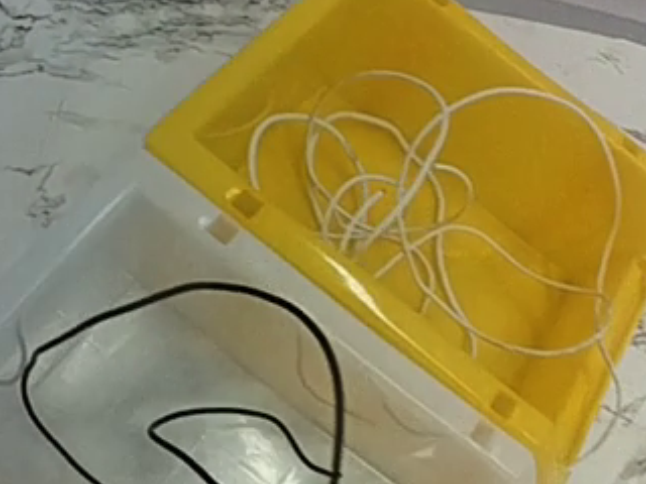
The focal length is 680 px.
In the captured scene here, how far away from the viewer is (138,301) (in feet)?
0.754

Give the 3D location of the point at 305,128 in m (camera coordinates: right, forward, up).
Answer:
(-0.007, 0.278, 0.047)

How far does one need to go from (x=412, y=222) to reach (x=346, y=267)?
4.11 inches

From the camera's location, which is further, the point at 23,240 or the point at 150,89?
the point at 150,89

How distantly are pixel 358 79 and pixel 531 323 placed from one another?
0.126 metres

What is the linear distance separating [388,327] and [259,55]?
91mm

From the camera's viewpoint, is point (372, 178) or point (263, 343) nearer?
point (263, 343)

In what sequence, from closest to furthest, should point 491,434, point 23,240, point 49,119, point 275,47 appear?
point 491,434
point 275,47
point 23,240
point 49,119

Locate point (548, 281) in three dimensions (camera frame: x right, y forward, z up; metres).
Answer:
(0.091, 0.265, -0.016)

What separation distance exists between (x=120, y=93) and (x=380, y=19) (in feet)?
0.371

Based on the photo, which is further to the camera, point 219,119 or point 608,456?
point 608,456

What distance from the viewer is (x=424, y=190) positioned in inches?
11.40

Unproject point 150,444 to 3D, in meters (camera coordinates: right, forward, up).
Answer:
(-0.059, 0.225, -0.071)

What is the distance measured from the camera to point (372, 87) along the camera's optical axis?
275mm

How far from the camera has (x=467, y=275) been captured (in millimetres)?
281

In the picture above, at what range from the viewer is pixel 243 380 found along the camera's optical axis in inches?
9.55

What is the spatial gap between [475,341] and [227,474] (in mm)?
110

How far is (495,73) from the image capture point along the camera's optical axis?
236mm

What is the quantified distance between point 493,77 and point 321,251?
10.3 centimetres

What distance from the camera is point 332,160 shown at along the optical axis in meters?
0.279

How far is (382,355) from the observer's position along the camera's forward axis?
178 millimetres

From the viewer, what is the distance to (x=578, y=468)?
0.265 meters

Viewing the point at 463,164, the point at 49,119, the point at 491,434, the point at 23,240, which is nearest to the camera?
the point at 491,434
